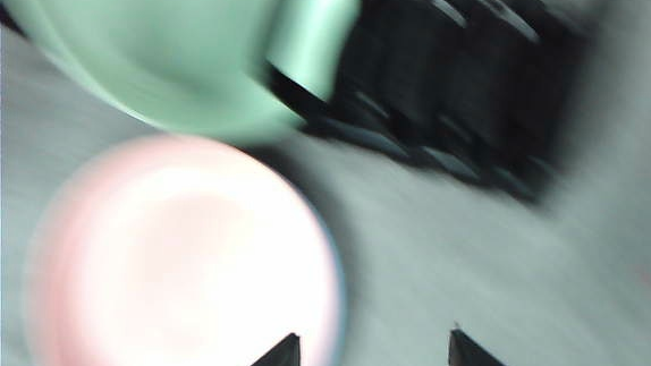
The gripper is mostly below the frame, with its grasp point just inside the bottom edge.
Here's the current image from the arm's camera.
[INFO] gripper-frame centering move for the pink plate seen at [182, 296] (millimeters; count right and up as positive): (-132, -102)
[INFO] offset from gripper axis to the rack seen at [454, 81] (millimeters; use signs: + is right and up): (+50, +42)
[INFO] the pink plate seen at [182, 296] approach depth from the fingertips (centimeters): 21.0
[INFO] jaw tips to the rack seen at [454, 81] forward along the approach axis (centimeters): 22.3
